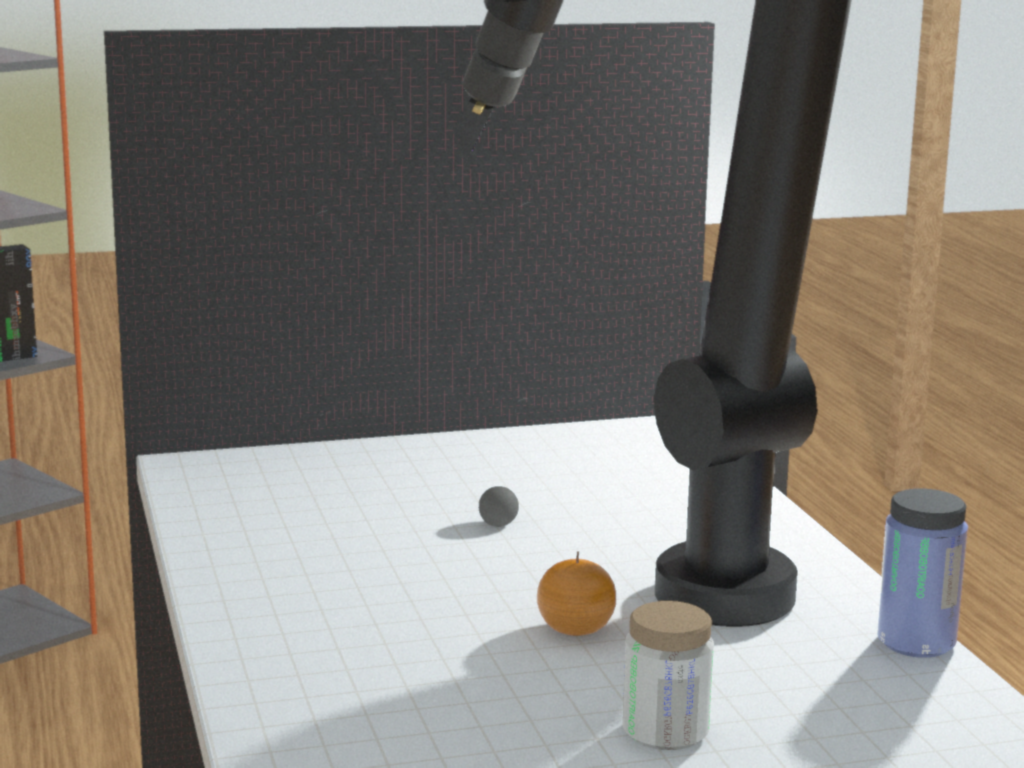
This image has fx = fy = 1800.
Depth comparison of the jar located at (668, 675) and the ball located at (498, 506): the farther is the ball.
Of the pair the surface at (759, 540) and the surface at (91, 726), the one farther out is the surface at (91, 726).
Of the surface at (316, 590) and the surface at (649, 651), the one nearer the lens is the surface at (649, 651).
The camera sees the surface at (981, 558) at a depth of 3.43 m.
